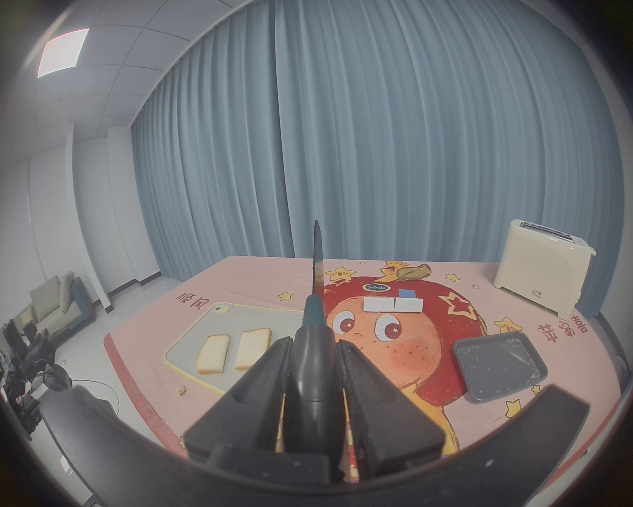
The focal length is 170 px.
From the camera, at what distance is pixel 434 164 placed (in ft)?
2.302

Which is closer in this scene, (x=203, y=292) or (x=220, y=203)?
(x=203, y=292)

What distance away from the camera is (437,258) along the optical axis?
0.882 m

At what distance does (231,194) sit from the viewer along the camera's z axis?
1.274 metres

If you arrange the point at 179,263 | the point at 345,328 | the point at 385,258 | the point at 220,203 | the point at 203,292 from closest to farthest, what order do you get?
the point at 345,328 < the point at 203,292 < the point at 385,258 < the point at 220,203 < the point at 179,263

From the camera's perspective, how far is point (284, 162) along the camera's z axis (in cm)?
94.0

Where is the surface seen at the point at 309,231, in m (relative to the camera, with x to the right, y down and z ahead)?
(-0.045, -0.142, 1.109)

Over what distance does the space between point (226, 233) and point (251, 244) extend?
307mm

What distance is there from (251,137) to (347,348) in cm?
130.5

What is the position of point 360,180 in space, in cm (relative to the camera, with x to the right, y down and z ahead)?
(23.7, -39.3, 86.9)

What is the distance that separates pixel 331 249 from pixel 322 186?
1.275 ft

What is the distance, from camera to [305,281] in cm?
46.4

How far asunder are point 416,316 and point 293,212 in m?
0.912

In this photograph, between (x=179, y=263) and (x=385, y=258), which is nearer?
(x=385, y=258)

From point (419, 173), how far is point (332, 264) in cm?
68.1

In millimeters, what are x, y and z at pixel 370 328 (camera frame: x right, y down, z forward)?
(95, 133, 280)

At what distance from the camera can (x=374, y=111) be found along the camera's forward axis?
0.715 meters

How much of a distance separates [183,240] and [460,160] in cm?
259.8

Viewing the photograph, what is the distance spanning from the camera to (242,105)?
0.914 metres

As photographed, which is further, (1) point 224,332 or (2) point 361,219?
(2) point 361,219

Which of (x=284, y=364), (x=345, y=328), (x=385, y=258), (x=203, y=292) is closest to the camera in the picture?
(x=284, y=364)

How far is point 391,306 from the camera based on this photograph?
1.005ft

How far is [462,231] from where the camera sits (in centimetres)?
74.5
